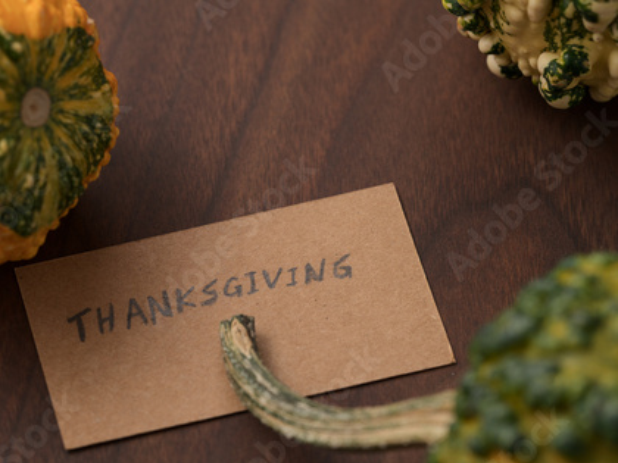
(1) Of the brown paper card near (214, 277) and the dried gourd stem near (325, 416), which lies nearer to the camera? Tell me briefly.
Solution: The nearer one is the dried gourd stem.
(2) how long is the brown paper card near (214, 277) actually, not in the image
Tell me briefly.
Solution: I'd put the brown paper card near (214, 277) at 8.9 cm.
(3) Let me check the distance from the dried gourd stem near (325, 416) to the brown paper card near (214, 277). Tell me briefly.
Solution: Close to 5.6 cm.
